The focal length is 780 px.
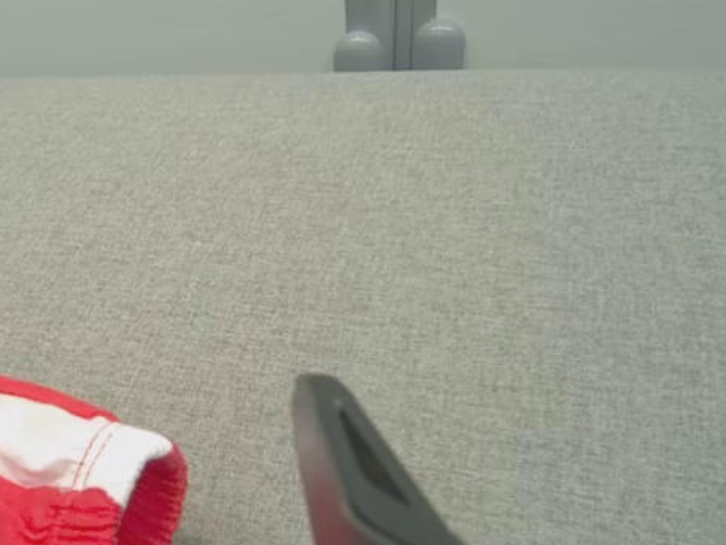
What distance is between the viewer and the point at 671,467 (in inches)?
8.42

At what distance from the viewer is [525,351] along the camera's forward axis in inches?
9.40

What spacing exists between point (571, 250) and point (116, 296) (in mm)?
142

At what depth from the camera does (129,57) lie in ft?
2.160

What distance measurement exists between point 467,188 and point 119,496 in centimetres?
18.0

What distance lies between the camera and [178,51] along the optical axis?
0.657 meters

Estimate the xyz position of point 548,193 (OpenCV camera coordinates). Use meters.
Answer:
(0.058, -0.025, 0.292)

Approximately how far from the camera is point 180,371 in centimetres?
23.2

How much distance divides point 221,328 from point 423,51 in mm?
440

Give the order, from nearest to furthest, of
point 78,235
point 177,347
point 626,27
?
point 177,347 < point 78,235 < point 626,27

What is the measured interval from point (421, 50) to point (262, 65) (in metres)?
0.122

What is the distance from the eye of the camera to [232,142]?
0.324 meters

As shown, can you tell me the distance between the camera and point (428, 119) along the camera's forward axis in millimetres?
327

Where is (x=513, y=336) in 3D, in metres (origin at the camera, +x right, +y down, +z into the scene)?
(0.040, 0.018, 0.243)

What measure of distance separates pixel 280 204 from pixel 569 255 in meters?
0.094

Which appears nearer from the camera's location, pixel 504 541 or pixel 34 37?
pixel 504 541

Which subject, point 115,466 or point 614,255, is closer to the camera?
point 115,466

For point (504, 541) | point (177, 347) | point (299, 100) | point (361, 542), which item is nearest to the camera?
point (361, 542)

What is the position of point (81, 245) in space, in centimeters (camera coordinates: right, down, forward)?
(-10.0, -1.1, 27.4)

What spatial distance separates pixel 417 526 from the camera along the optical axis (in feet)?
0.270

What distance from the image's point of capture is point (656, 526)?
0.202m

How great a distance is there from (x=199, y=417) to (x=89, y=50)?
1.751ft

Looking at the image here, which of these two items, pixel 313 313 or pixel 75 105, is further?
pixel 75 105
